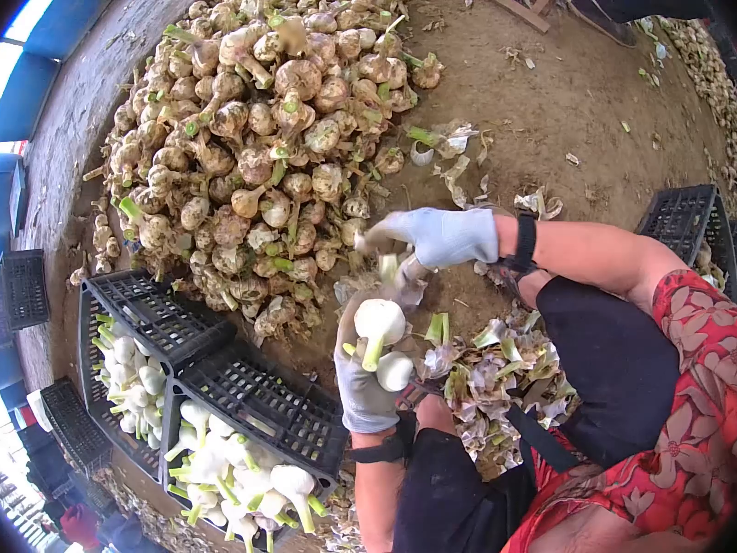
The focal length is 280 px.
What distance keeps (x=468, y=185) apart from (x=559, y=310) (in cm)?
29.5

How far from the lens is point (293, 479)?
12.45 inches

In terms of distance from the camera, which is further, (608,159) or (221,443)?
(608,159)

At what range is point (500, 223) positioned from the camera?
257mm

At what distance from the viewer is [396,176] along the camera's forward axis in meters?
0.487

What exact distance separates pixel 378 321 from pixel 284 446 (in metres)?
0.257

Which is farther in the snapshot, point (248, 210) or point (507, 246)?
point (248, 210)

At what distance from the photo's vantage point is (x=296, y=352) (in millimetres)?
547

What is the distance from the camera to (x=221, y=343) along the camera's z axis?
49.7 cm

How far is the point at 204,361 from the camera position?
42.3 centimetres

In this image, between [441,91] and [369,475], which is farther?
[441,91]

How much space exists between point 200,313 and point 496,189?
0.653 metres

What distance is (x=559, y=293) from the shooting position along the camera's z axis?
27.6 centimetres

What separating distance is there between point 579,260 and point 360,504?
383 millimetres

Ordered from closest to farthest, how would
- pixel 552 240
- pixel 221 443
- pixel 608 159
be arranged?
pixel 552 240 → pixel 221 443 → pixel 608 159

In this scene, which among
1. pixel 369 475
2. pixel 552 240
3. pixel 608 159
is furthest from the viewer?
pixel 608 159

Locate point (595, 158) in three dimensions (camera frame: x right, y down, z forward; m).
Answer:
(0.508, -0.261, 0.440)

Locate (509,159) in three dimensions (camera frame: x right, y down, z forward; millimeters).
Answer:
(272, -225, 466)

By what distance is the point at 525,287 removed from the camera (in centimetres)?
42.3

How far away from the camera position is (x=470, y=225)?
0.265 metres

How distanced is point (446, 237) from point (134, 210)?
0.428 metres

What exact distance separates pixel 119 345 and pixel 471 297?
68.9cm

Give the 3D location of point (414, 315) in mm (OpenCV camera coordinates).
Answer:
(85, 73, 523)
